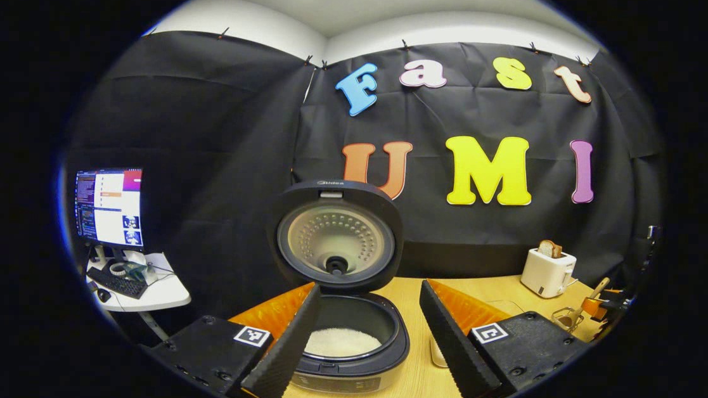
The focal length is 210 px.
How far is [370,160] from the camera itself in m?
0.826

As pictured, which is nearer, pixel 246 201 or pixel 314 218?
pixel 314 218

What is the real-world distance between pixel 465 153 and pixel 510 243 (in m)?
0.410

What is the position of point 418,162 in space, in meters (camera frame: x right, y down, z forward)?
(0.242, -0.159, 0.727)

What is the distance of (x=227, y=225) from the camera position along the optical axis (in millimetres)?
736

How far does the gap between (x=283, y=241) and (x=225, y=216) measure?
61.7 cm

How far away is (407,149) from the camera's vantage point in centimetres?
75.2

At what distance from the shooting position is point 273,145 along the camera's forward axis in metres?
0.877

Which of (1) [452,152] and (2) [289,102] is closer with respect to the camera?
(1) [452,152]

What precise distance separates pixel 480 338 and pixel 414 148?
0.768 meters

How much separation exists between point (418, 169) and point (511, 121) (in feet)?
1.442

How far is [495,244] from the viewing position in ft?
1.882

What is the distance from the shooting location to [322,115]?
0.942 meters

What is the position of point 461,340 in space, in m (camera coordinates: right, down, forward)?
(0.045, 0.072, 0.058)

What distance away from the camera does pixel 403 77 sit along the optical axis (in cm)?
75.9

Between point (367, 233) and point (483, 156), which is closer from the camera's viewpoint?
point (367, 233)

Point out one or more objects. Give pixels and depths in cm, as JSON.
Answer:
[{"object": "rice cooker", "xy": [339, 236], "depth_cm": 30.4}]

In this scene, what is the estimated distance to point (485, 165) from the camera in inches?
23.17
